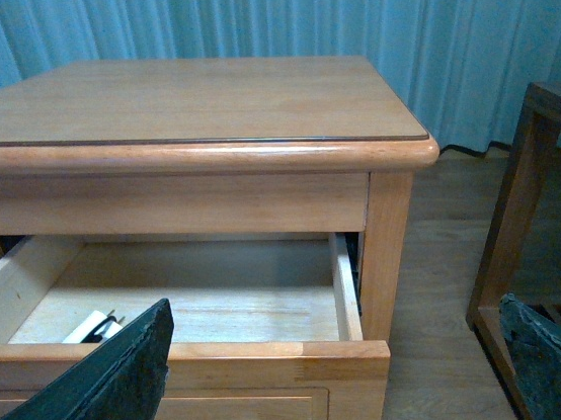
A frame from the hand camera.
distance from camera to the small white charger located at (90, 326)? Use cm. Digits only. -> 38.1
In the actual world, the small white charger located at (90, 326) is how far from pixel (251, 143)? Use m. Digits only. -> 0.230
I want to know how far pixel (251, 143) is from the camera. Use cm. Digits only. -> 33.5
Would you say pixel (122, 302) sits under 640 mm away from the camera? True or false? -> True.
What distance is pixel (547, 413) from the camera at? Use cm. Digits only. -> 7.8
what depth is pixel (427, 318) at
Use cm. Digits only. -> 89.6
